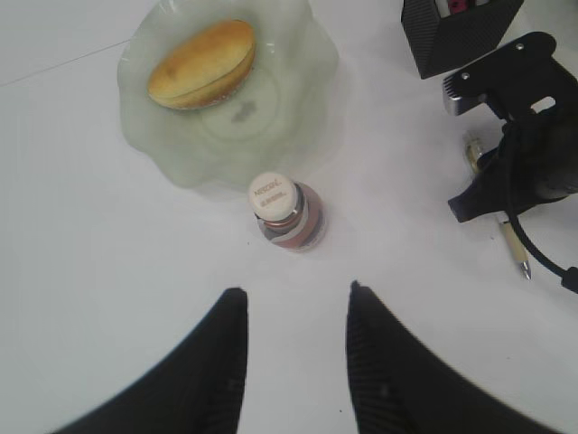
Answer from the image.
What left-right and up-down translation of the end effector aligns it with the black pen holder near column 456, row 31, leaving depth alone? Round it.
14 centimetres to the right; 7 centimetres up
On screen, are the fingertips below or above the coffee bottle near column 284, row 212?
below
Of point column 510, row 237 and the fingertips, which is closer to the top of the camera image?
point column 510, row 237
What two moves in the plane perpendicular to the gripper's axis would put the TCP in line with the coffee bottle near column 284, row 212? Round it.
1 centimetre to the left; 4 centimetres down
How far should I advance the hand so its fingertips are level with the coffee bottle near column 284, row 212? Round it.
approximately 17 centimetres
